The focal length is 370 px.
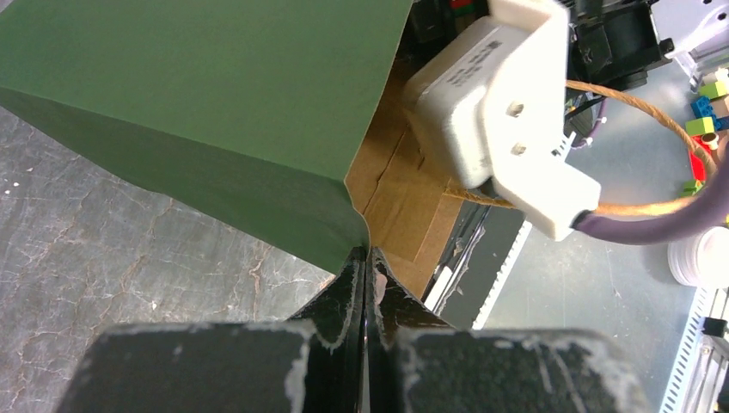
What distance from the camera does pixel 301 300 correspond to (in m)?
0.347

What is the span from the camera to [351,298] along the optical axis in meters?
0.091

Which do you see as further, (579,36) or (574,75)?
(574,75)

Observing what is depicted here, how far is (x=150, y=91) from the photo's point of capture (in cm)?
13.2

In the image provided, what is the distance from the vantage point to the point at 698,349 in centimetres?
58.2

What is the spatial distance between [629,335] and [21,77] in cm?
67.2

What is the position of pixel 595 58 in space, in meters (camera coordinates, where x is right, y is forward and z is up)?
(0.236, 0.387, 0.156)

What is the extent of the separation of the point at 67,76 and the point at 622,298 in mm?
635

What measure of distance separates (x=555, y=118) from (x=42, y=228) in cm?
34.7

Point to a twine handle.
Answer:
(655, 114)

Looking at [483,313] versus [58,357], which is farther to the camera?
[483,313]

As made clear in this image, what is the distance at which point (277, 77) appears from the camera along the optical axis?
0.389 feet

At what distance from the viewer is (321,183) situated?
0.108 meters

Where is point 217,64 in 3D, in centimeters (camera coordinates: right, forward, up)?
(-5.2, 12.7, 4.9)

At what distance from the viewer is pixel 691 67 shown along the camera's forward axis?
637 mm

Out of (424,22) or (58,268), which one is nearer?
(424,22)

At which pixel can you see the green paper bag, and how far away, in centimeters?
(198, 103), 12.4 centimeters

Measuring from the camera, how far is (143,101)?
132 mm
